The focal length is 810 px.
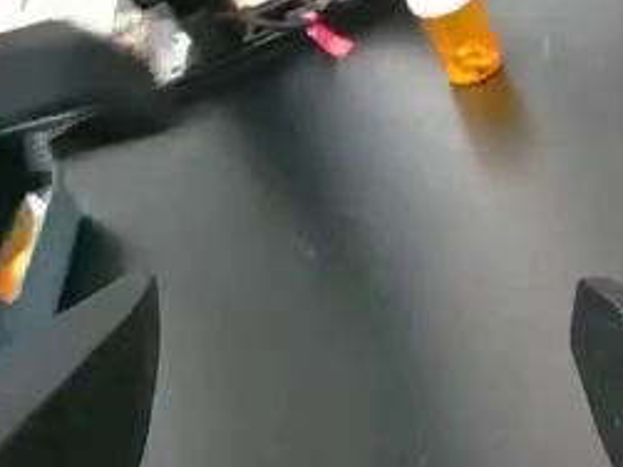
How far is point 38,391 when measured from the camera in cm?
7.1

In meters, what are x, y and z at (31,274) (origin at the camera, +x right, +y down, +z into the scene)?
(-0.181, 0.026, 0.517)

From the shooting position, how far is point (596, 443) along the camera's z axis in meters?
0.339

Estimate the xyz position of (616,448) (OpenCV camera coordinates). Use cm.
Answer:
(3.6, 2.5, 9.8)

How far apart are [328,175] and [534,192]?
14.0 centimetres

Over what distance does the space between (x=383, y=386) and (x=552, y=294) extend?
93mm

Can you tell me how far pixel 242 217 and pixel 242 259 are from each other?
39mm

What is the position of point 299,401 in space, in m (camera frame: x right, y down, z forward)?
(-0.007, 0.084, 0.417)

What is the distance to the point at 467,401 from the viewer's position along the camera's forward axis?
377 mm

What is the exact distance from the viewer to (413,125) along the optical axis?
524mm

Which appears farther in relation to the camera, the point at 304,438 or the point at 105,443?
the point at 304,438

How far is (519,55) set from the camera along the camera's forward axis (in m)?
0.525

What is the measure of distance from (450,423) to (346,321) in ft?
0.291

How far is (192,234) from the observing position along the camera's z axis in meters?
0.545

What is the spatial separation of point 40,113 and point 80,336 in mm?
129

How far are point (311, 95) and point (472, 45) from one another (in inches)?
5.35

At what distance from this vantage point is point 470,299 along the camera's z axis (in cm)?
41.4

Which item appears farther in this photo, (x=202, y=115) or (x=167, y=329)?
(x=202, y=115)

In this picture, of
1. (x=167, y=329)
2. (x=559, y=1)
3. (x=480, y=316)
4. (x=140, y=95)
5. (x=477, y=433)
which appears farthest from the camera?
(x=559, y=1)

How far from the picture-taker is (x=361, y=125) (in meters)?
0.547

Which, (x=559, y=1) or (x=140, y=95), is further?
(x=559, y=1)

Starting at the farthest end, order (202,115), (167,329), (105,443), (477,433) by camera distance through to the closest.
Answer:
(202,115), (167,329), (477,433), (105,443)

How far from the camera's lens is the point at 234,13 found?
0.652 m
